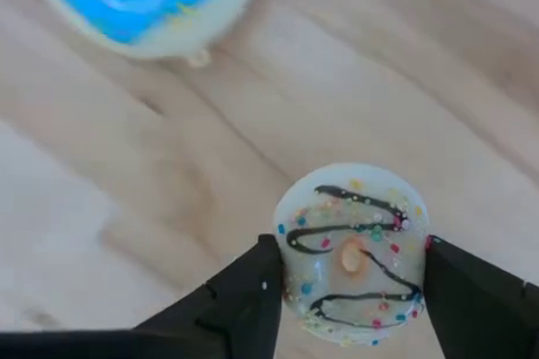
1. Find the true width of the small white donut at pixel (352,216). (Unit: cm) Tell me briefly.
The width across the small white donut at pixel (352,216) works out to 3.7 cm.
2. please estimate depth for the small white donut at pixel (352,216)
(Unit: cm) Tell me briefly.
The depth of the small white donut at pixel (352,216) is 9.6 cm.
